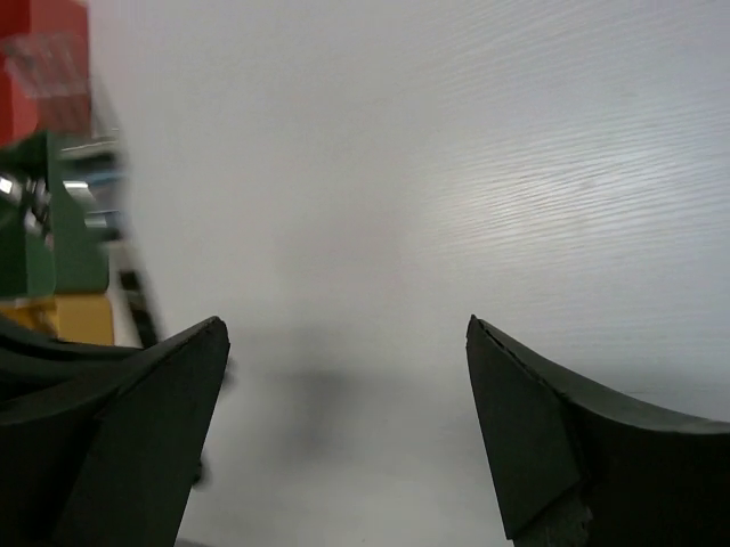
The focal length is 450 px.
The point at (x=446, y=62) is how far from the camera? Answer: 12.7 inches.
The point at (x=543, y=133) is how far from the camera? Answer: 11.4 inches.
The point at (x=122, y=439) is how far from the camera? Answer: 3.4 inches.
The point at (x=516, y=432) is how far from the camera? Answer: 4.1 inches.
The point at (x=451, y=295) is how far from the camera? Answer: 12.6 inches.
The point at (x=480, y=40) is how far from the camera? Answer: 12.2 inches.
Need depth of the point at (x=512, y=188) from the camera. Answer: 11.8 inches.
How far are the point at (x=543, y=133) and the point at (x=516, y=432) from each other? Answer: 9.5 inches.
